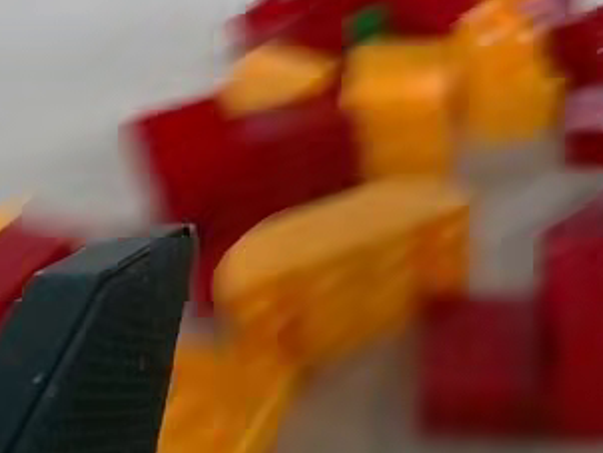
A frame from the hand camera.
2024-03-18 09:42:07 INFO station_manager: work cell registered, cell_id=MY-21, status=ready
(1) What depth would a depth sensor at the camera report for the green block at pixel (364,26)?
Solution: Approximately 279 millimetres.
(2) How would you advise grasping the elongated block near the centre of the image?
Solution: Grip it gently across its narrow sides, taking care not to disturb the neighbouring pieces.
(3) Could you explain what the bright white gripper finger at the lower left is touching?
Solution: The gripper finger at the lower left is not white; it is dark, nearly black.
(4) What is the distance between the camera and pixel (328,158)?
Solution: Approximately 234 millimetres.
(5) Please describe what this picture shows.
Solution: The picture is a blurry close-up of red and orange-yellow blocks scattered on a pale surface, with a dark gripper finger at the lower left and a small green object near the top.
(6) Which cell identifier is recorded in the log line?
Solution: MY-21
